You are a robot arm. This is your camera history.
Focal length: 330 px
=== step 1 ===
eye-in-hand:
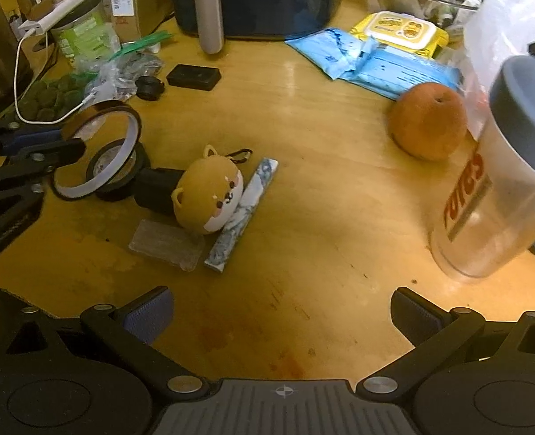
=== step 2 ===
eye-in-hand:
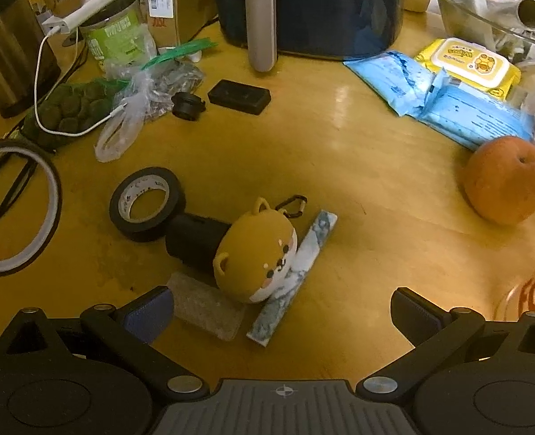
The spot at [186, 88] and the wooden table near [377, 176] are 10.2 inches apart.
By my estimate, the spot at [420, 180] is 11.4 inches from the camera.
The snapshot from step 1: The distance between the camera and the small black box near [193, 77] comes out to 15.5 inches.
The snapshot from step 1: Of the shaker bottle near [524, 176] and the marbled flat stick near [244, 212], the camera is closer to the shaker bottle.
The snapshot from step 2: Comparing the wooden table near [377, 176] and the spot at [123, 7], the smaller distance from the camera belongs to the wooden table near [377, 176].
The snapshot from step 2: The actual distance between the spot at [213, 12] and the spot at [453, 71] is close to 15.8 inches.
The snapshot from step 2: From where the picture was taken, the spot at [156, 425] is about 1.7 inches away.
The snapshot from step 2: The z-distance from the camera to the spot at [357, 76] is 15.0 inches.
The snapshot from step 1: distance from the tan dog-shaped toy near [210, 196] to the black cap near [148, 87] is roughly 8.4 inches
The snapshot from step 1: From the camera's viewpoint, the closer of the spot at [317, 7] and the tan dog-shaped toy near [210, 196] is the tan dog-shaped toy near [210, 196].
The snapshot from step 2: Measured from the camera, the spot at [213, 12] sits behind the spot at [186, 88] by 4.0 inches.
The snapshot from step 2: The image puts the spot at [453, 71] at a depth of 12.8 inches.
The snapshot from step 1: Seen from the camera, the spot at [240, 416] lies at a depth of 1.9 inches.
